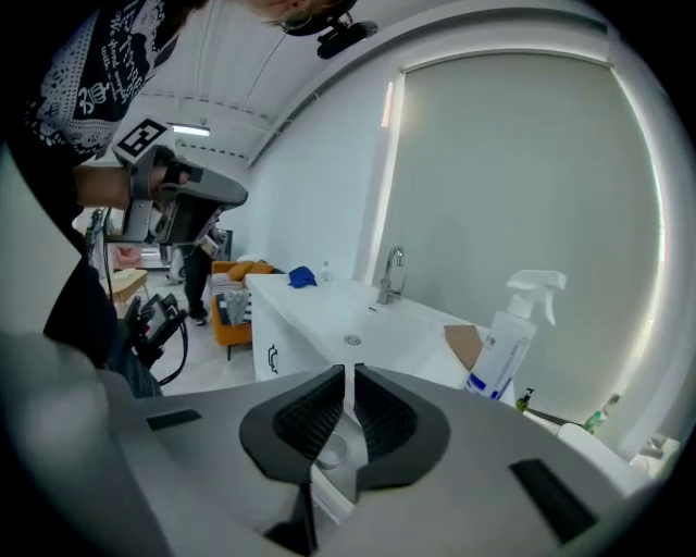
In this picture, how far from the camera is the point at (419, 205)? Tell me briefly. Looks like 80.0 centimeters.
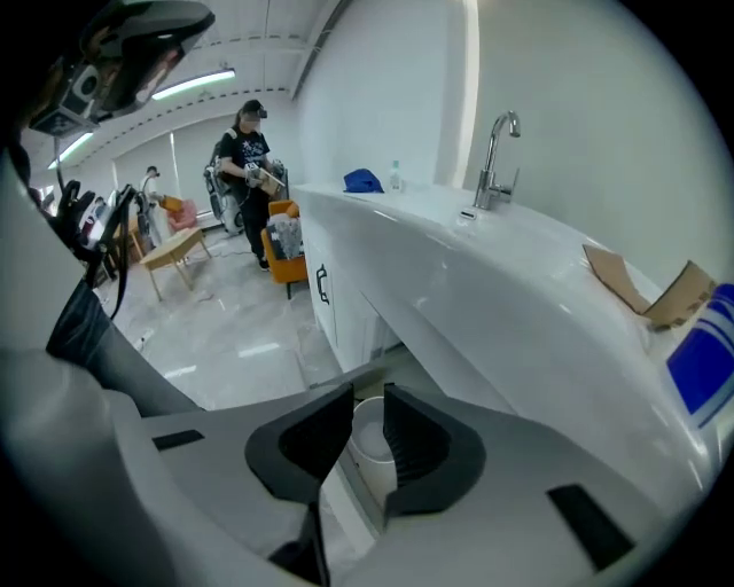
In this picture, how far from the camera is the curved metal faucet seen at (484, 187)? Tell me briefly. Looks like 36.4 centimeters.
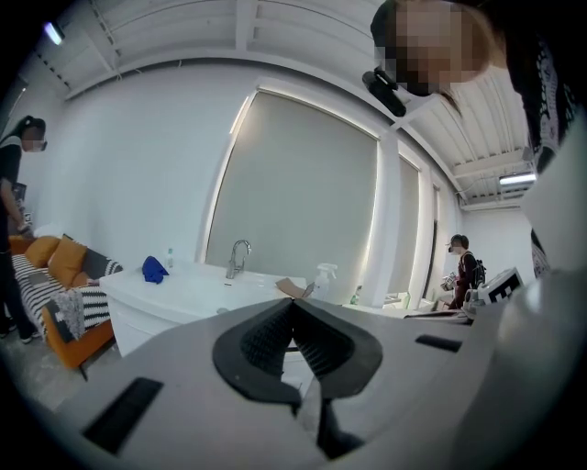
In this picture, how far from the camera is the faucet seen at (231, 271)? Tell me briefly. Looks like 78.7 centimeters.
